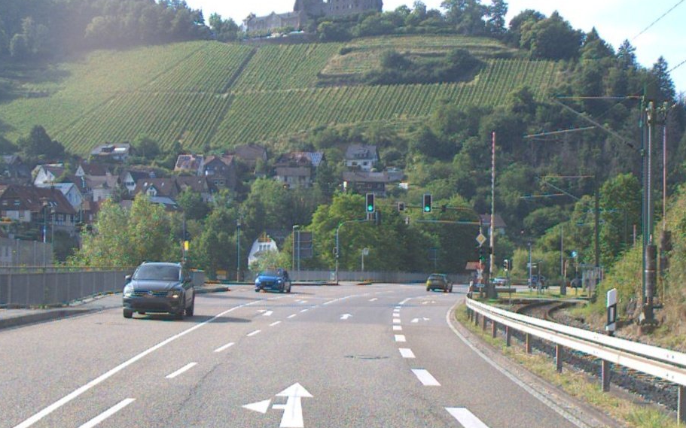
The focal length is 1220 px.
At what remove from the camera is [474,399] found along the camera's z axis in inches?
605

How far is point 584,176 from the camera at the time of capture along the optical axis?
70.5 m

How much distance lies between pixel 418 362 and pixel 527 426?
31.3 feet

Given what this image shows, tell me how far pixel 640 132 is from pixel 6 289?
2072 cm

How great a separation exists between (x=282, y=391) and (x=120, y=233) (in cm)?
5092

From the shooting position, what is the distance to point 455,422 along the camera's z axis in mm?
12994

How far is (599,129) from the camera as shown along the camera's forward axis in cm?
4018

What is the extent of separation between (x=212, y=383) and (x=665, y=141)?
85.6 feet

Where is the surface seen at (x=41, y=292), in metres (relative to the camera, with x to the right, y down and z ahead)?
(-9.98, 2.47, 39.97)

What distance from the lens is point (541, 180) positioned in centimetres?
7095

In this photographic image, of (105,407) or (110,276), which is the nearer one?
(105,407)

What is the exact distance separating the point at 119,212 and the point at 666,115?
115 ft

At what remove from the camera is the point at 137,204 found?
65.7 metres

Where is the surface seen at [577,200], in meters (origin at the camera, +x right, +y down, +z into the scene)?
(13.46, -0.71, 70.42)

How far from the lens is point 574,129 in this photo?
40231 millimetres

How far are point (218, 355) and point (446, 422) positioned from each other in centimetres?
1015

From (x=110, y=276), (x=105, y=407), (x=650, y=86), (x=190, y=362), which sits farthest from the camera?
(x=110, y=276)

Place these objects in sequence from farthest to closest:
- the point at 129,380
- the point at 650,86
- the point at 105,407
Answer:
the point at 650,86
the point at 129,380
the point at 105,407

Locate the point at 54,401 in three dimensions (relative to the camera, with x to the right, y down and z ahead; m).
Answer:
(-3.35, 2.07, 13.95)

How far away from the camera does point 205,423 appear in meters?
12.5

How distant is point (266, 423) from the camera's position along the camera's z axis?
12549 mm

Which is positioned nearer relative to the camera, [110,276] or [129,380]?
[129,380]
